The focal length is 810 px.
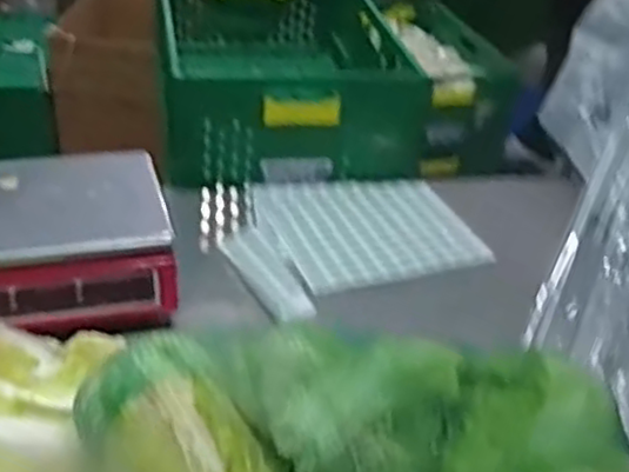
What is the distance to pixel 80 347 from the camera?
88.7 cm

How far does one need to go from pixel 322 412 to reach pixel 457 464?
0.140m

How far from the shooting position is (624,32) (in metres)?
1.246

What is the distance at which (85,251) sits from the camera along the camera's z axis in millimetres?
918

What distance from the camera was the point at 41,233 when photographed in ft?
2.996

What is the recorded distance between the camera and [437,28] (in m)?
2.381

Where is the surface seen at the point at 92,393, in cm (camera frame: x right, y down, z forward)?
(-19.3, 13.8, 69.3)

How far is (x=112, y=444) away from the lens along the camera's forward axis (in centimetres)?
66.7

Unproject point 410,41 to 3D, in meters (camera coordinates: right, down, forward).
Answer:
(0.277, -0.558, 2.369)

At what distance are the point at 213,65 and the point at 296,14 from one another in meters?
0.207

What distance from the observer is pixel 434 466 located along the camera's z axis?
0.711 metres

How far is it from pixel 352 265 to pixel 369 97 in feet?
0.954

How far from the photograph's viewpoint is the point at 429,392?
73.2cm

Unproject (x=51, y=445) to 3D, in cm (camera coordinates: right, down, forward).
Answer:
(-25.1, 20.0, 75.8)

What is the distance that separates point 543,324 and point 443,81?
1.341 metres

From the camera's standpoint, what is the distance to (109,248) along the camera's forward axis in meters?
0.927
